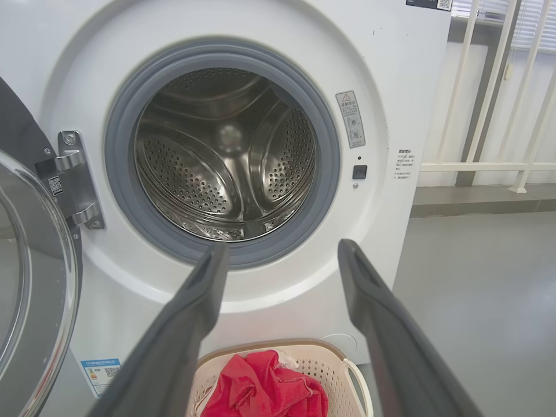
Question: i need the depth for the spot at x=552, y=127
[millimeters] A rough figure will do.
Answer: 1511

Question: i need the depth for the spot at x=241, y=284
[millimeters] A rough figure will do.
Answer: 504

Question: i need the depth for the spot at x=230, y=304
[millimeters] A rough figure will do.
Answer: 508

Question: i need the depth for the spot at x=452, y=238
[millimeters] A rough figure will do.
Answer: 1331

Question: i need the depth for the spot at x=84, y=396
[millimeters] A rough figure will do.
Answer: 533

Question: i need the depth for the spot at x=424, y=262
[millimeters] A rough figure will do.
Answer: 1116

